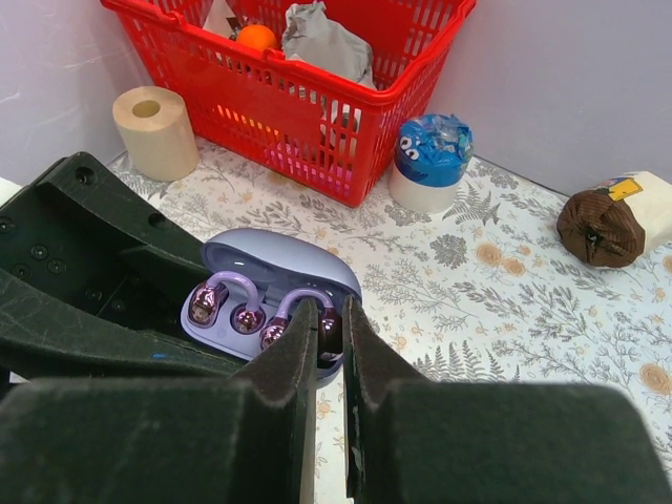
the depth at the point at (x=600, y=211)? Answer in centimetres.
Depth: 55.4 centimetres.
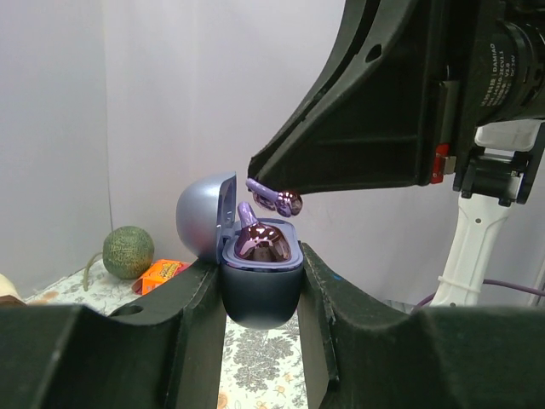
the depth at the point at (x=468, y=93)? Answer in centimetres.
Depth: 14.9 centimetres.
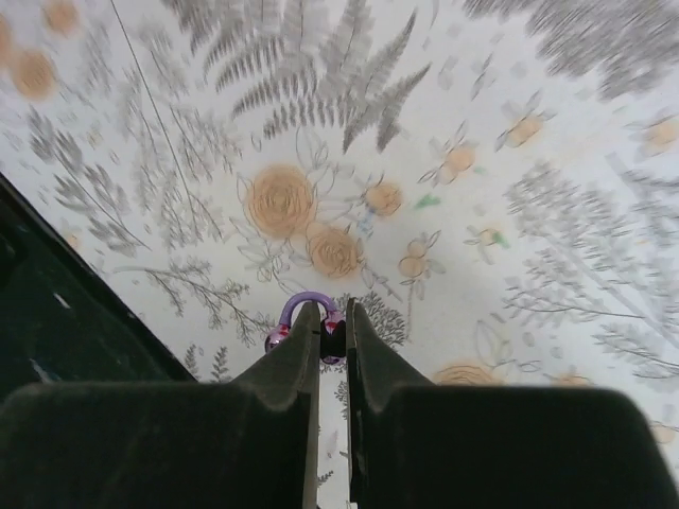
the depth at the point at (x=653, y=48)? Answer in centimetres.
Depth: 19.4 centimetres.
